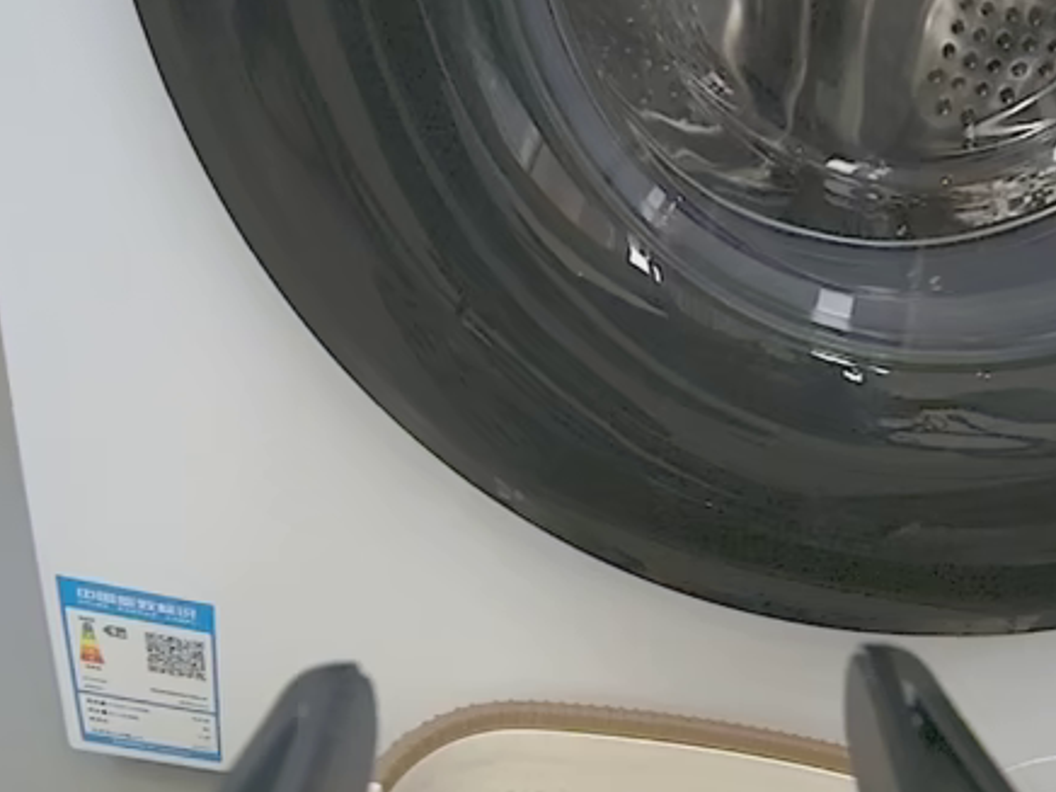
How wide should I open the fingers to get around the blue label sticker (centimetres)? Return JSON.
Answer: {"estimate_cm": 6.7}
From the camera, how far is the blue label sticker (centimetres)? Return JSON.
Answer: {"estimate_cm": 49.7}
